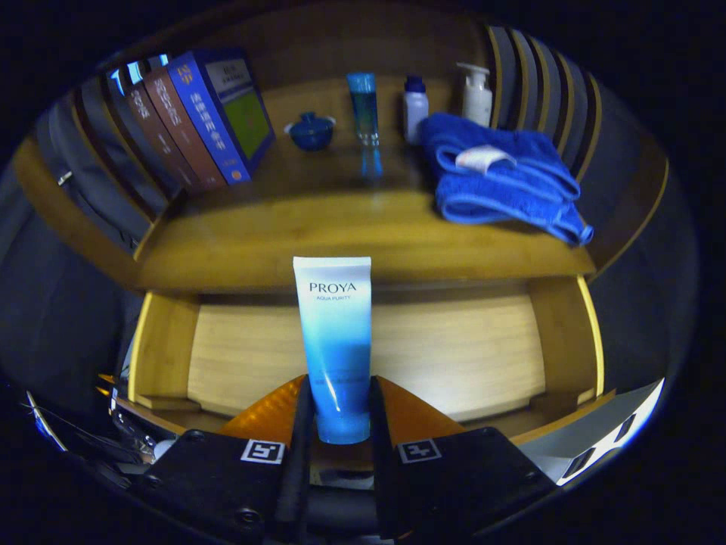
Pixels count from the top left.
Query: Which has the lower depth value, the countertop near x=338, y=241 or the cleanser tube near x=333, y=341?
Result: The cleanser tube
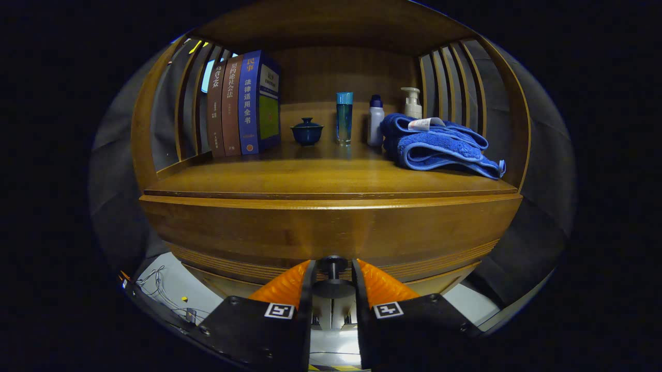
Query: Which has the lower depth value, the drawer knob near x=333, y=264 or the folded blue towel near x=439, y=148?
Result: The drawer knob
